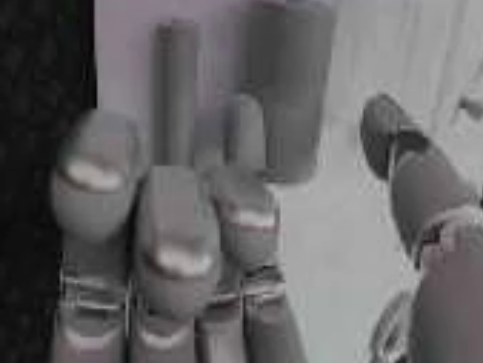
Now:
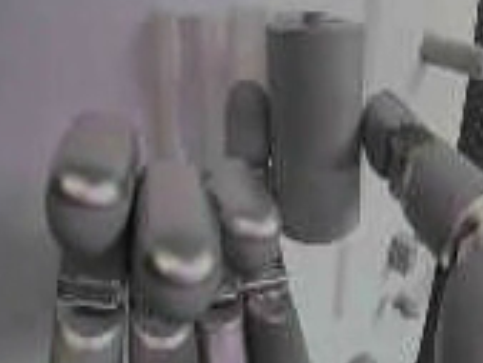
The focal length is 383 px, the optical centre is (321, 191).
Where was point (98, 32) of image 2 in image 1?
out of view
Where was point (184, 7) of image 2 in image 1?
out of view
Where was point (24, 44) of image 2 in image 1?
out of view
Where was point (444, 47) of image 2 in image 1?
out of view
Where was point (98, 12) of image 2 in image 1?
out of view
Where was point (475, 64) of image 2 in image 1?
out of view
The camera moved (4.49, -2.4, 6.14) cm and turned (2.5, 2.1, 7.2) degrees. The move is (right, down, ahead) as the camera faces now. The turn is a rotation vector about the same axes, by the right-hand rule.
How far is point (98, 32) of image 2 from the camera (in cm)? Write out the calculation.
Match in image 1: out of view, so can't triangulate
Estimated depth: about 10.3 cm
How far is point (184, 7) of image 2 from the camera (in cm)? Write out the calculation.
Match in image 1: out of view, so can't triangulate
Estimated depth: about 12.2 cm
